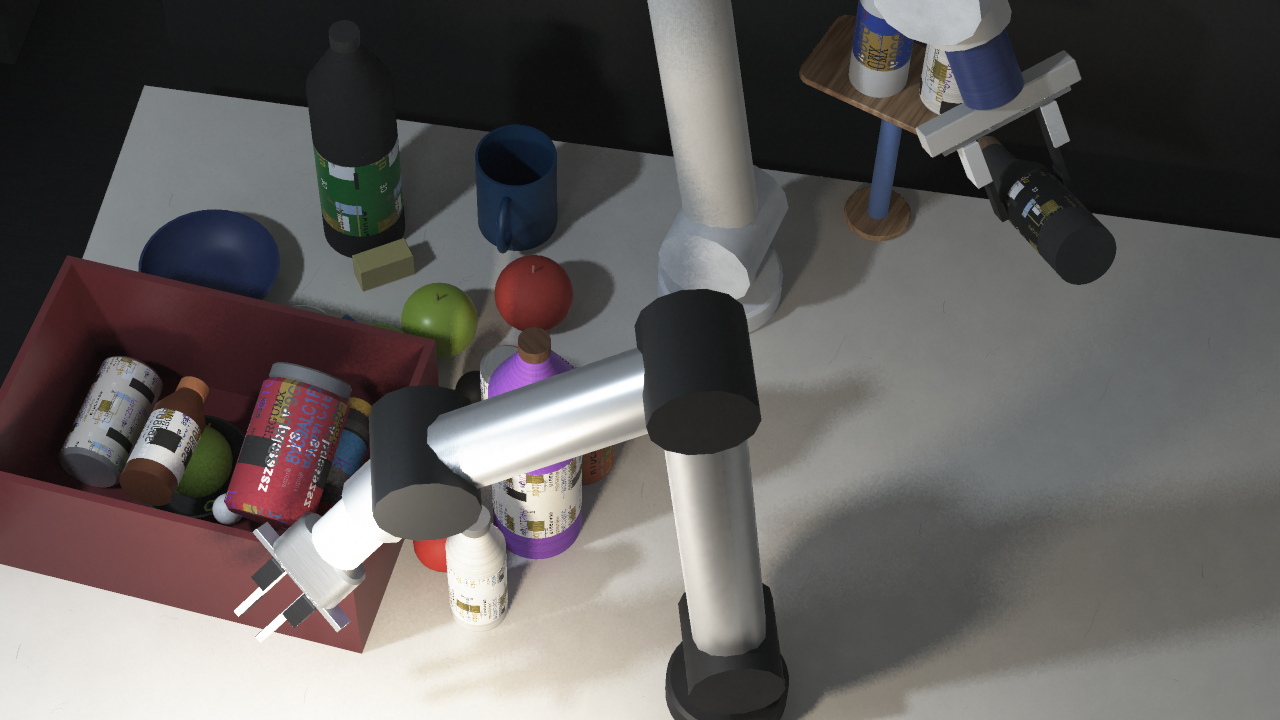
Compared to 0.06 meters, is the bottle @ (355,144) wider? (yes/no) yes
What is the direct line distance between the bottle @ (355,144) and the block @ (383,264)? 0.16 meters
